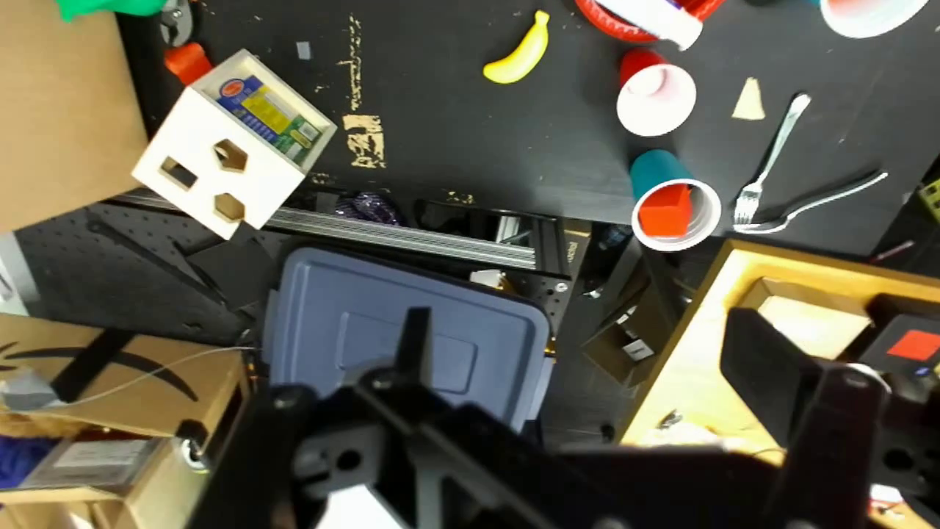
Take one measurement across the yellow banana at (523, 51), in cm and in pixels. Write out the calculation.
Physical span: about 8.3 cm
Edges: (494, 82), (546, 27)
Apparent span = sqrt((546 - 494)^2 + (82 - 27)^2) = 76 px
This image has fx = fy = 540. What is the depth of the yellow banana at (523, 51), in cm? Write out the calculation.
Distance = focal length * physical span / apparent span = 540 * 8.3 / 76 = 59.0 cm
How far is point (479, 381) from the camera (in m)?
0.746
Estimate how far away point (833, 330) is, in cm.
77.7
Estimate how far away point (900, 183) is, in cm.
71.5
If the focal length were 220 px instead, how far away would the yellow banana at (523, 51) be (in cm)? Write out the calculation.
Distance = focal length * physical span / apparent span = 220 * 8.3 / 76 = 24.0 cm
